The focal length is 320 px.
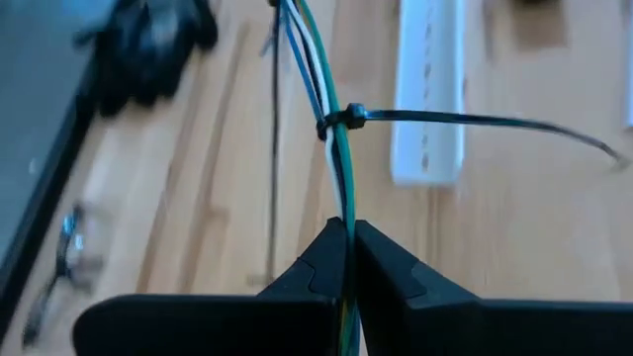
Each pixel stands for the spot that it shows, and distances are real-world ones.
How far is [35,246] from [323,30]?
0.399 meters

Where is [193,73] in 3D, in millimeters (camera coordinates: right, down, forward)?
(-154, -131, 389)

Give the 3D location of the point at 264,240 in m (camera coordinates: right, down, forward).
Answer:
(-0.050, 0.054, 0.290)

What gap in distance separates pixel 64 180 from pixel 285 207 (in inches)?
11.08

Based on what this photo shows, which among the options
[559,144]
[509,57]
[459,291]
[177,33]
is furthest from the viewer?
[177,33]

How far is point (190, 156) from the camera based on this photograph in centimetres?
34.6

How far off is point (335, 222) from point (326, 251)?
24 mm

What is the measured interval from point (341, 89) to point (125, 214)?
0.265m

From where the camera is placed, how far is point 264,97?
13.68 inches

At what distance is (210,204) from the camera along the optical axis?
31.8 cm

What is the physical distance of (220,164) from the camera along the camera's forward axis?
332mm

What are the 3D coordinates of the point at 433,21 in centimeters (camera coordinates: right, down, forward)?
(11.7, -16.3, 32.5)

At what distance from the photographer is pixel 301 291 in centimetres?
6.1

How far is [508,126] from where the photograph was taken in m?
0.268

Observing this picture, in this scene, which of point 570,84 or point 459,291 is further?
point 570,84

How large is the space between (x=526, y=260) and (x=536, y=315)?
23.9cm

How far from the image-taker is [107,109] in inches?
15.54

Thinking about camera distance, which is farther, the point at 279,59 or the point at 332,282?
the point at 279,59

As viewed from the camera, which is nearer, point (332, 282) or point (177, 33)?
point (332, 282)

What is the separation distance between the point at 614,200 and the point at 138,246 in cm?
41.1

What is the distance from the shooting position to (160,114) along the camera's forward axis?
14.95 inches

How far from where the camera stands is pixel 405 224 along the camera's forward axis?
263 millimetres

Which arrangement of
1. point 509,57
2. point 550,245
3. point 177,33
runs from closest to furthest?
1. point 550,245
2. point 509,57
3. point 177,33
